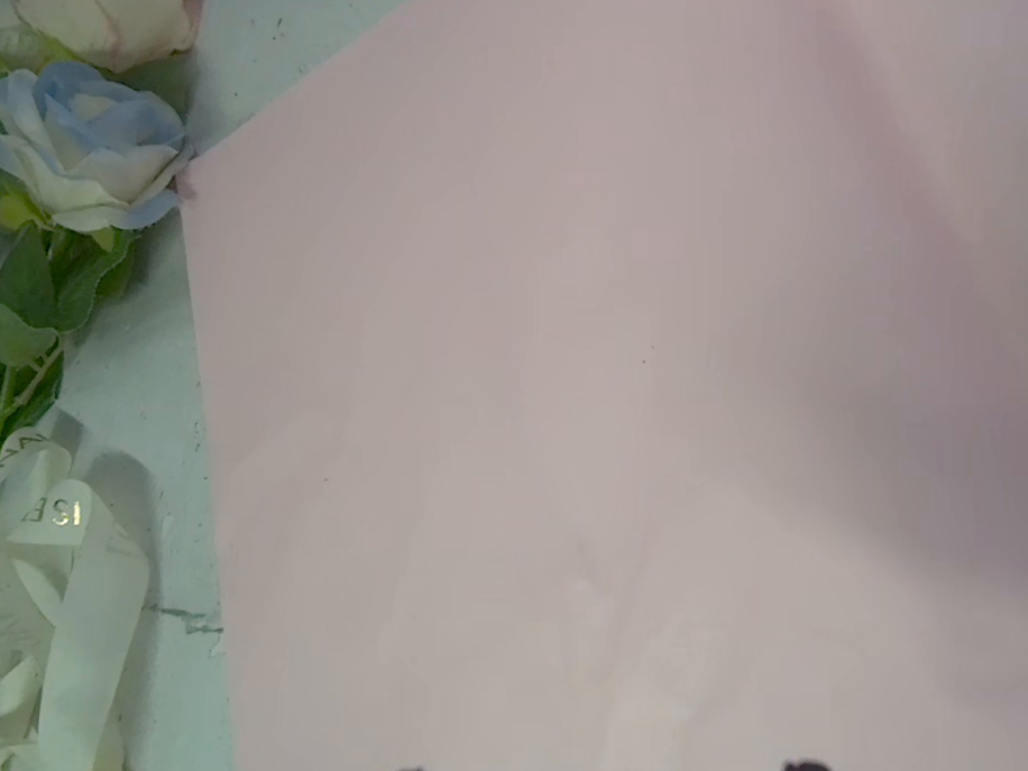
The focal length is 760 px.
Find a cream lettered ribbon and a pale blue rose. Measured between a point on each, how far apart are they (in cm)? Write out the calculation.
Cream lettered ribbon: at (56, 571), depth: about 30.0 cm
Pale blue rose: at (93, 140), depth: about 29.6 cm
Difference across the image: about 16.0 cm
Depth difference = 30.0 - 29.6 = 0.4 cm
Total distance = sqrt(difference across the image^2 + depth difference^2) = sqrt(16.0^2 + 0.4^2) = 16.0 cm
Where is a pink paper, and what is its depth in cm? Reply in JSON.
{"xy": [715, 360], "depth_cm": 20.3}
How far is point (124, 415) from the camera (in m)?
0.325
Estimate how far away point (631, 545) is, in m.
0.205
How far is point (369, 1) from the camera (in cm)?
29.9
